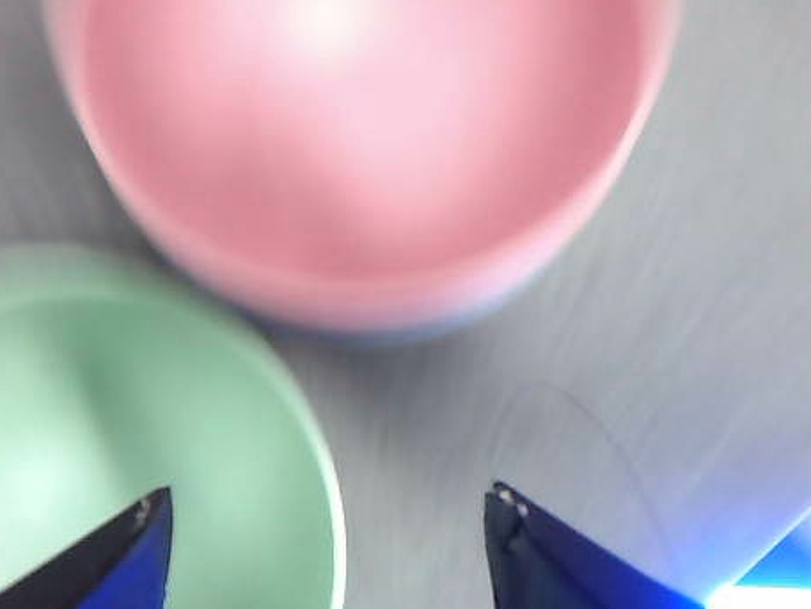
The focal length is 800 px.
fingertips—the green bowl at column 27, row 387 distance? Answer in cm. The gap is 15.9 cm.
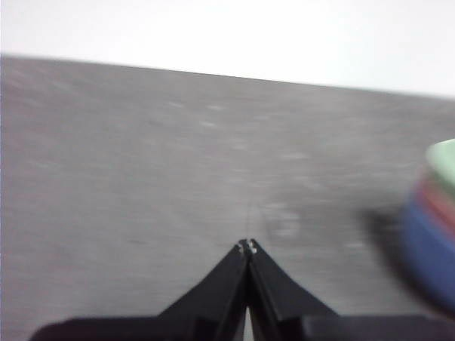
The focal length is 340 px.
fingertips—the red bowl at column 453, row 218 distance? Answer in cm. The gap is 17.3 cm.
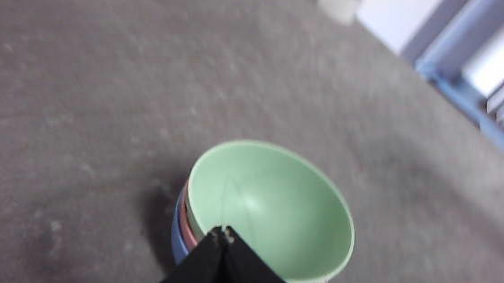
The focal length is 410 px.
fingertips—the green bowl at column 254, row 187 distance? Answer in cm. The gap is 30.9 cm.
